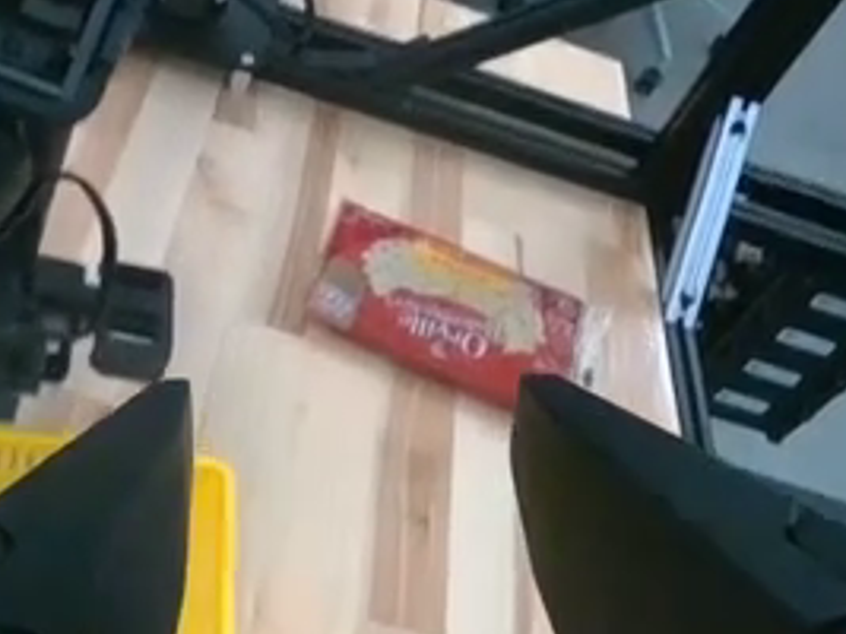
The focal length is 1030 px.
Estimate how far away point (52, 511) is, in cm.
7.3
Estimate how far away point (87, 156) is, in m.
0.629
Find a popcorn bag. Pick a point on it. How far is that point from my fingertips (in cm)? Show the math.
Where the fingertips would meet: pixel (368, 417), depth: about 11.0 cm
Popcorn bag: pixel (473, 324), depth: about 59.8 cm
Ahead = object depth - fingertip depth = 59.8 - 11.0 = 48.8 cm
Right of the fingertips: about 10.7 cm
Down from the fingertips: about 3.1 cm
Straight-line distance = sqrt(ahead^2 + right^2 + down^2) = sqrt(48.8^2 + 10.7^2 + 3.1^2) = 50.1 cm
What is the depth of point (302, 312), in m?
0.589
